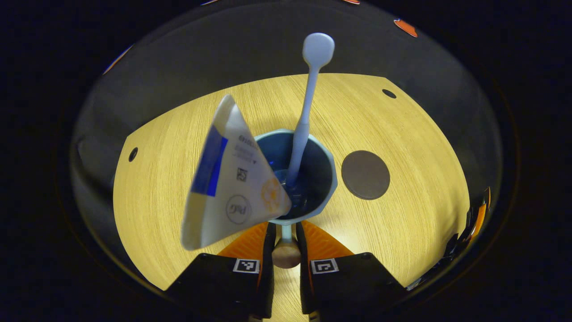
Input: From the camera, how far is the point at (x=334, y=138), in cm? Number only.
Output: 27.1
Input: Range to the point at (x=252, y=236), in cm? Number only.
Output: 9.9
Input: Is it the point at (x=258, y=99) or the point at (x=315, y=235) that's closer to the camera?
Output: point at (x=315, y=235)
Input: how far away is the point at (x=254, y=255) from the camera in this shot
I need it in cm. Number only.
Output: 7.5
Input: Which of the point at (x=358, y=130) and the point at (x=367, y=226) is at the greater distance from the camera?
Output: point at (x=358, y=130)
